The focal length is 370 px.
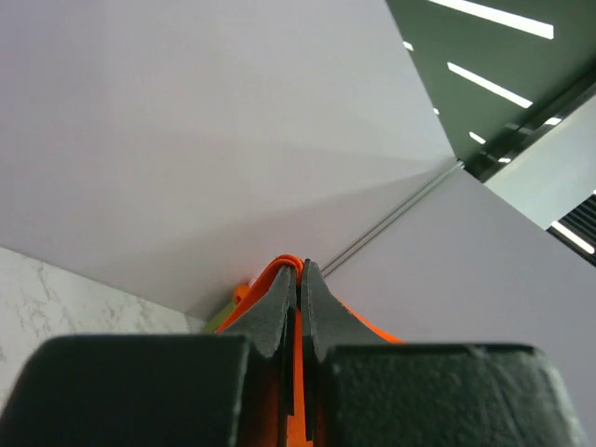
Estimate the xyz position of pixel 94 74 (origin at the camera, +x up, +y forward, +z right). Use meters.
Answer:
(0.262, 0.630, -0.365)

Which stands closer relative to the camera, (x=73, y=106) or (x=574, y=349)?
(x=73, y=106)

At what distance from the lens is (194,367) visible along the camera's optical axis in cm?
3.2

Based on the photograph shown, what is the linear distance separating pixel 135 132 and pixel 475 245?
2.945 feet

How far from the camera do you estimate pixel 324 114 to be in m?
0.854

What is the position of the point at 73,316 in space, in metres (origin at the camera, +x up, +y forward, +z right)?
(-0.197, 0.781, -0.498)

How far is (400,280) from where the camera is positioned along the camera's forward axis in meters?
1.085

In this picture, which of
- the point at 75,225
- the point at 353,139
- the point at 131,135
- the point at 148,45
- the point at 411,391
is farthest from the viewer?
the point at 353,139

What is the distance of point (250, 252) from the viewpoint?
3.445 ft

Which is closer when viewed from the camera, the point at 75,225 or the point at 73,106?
the point at 73,106

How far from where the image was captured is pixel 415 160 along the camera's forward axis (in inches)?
42.14

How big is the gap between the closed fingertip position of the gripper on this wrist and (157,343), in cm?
11.6

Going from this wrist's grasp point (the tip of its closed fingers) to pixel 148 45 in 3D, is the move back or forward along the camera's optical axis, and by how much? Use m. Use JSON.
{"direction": "forward", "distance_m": 0.484}

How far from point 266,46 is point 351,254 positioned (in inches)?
27.69

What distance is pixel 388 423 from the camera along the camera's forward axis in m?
0.029

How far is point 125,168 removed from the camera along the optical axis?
755 millimetres

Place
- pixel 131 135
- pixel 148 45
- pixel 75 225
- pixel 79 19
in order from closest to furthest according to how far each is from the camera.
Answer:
pixel 79 19
pixel 148 45
pixel 131 135
pixel 75 225

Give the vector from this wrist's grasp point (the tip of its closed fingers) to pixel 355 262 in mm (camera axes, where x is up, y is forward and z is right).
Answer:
(-103, 1043, 170)

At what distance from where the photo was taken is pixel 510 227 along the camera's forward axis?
984 millimetres

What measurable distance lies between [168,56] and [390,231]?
0.803 m

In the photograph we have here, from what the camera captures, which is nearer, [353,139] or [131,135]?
[131,135]

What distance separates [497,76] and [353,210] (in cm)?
214.1

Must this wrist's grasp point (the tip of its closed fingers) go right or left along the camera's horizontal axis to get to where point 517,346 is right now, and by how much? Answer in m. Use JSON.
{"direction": "right", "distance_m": 0.022}

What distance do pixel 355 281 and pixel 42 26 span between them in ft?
3.160

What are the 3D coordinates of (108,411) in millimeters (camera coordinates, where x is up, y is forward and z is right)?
(-15, 30, -16)

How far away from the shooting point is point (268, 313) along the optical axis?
3.63 inches

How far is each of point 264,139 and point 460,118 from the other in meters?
2.376
